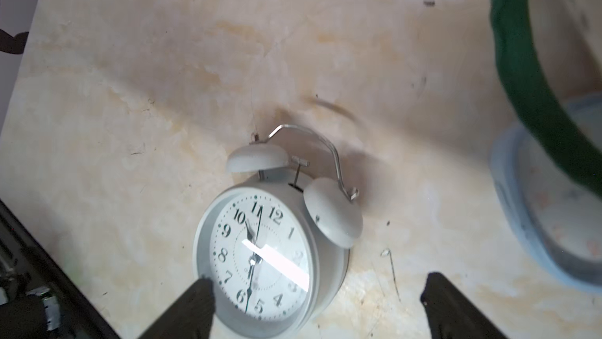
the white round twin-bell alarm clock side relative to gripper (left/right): Left
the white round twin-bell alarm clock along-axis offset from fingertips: 81 mm
